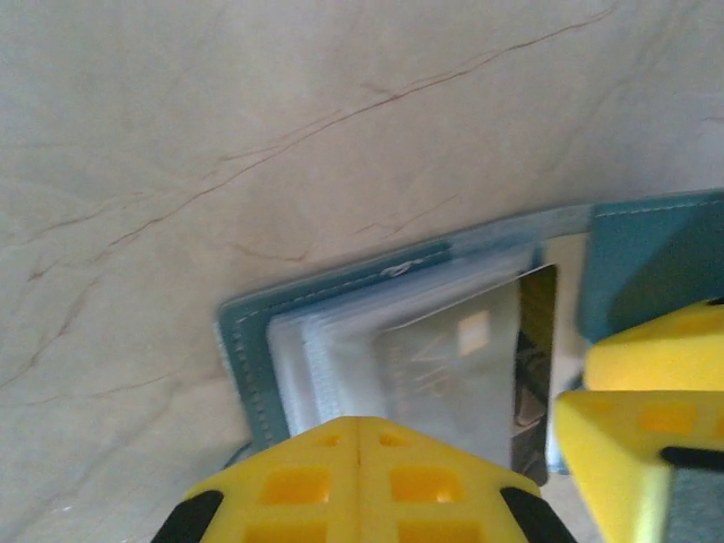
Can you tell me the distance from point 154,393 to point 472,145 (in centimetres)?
9.2

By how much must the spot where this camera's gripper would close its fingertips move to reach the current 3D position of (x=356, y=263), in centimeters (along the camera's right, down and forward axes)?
(0.0, -3.8, 1.1)

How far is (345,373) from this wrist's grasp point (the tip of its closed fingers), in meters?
0.015

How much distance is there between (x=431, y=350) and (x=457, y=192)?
3.9cm

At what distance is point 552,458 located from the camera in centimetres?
14.6

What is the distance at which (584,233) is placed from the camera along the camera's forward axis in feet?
0.400

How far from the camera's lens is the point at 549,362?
130 millimetres

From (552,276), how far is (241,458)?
0.096 m

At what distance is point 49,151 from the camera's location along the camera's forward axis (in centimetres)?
7.3

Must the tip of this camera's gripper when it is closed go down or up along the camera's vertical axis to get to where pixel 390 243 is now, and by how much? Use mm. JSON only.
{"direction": "up", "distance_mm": 42}

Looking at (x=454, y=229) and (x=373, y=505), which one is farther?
(x=454, y=229)

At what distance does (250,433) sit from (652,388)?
4.32 inches

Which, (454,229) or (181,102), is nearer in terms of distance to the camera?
(181,102)

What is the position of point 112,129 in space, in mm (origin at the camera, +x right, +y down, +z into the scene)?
(-42, -25, 75)

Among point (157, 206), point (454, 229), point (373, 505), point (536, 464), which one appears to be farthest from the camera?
point (536, 464)

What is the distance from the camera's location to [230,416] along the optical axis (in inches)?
4.25

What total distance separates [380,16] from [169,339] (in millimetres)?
78

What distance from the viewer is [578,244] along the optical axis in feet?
0.399

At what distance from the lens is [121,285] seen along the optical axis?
0.282 ft

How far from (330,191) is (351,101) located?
1.9cm

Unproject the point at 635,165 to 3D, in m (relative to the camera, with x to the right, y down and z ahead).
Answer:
(0.081, -0.031, 0.128)

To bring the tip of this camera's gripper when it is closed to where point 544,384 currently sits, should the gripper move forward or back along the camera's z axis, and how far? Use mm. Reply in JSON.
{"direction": "forward", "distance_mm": 40}

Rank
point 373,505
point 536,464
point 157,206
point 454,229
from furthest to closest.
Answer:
point 536,464 > point 454,229 > point 157,206 > point 373,505

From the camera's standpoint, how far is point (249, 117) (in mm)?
83

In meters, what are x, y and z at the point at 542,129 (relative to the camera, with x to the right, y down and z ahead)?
(0.047, -0.036, 0.110)

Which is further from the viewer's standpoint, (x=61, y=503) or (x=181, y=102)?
(x=61, y=503)

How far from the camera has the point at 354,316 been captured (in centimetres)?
9.9
